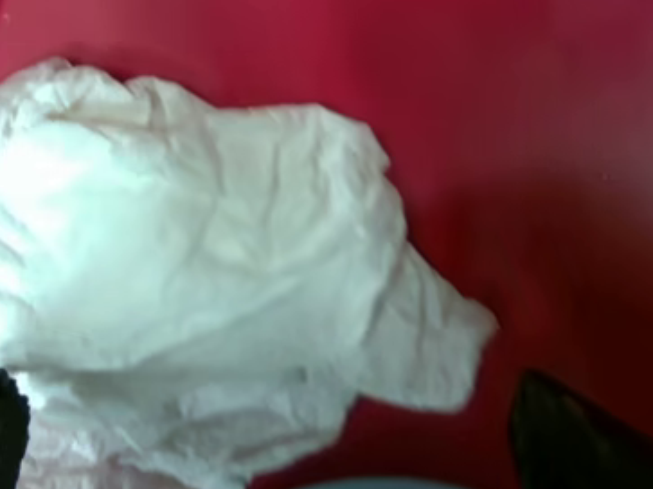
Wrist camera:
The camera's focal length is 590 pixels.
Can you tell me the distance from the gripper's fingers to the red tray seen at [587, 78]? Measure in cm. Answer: 7.6
